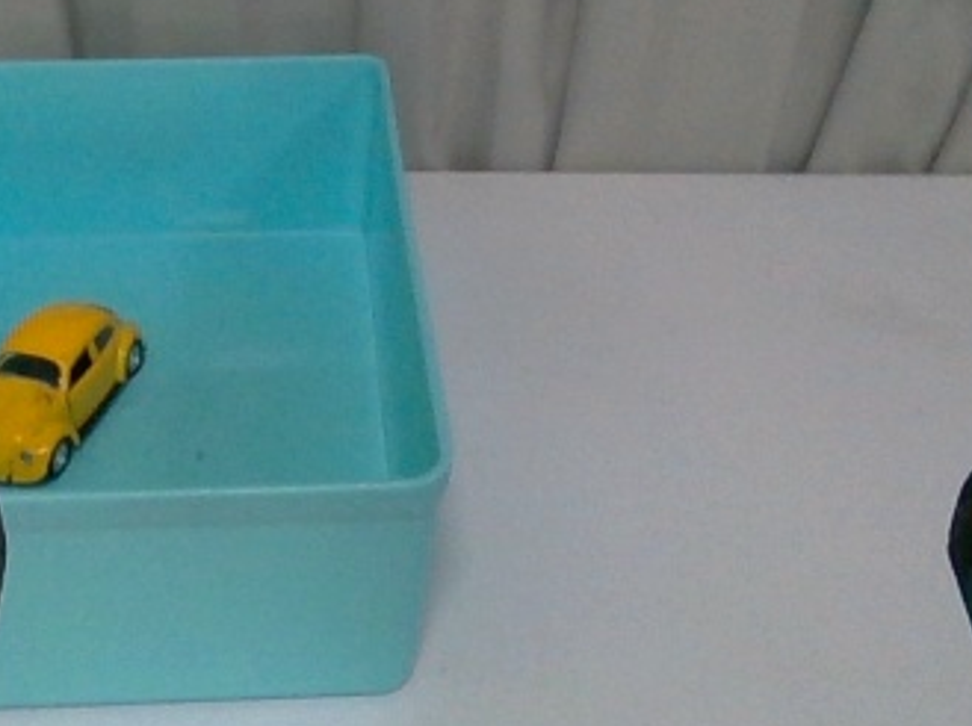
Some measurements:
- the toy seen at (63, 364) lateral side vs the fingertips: left
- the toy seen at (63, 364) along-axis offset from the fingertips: 302 mm
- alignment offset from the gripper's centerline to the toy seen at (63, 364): left 123 mm, down 206 mm
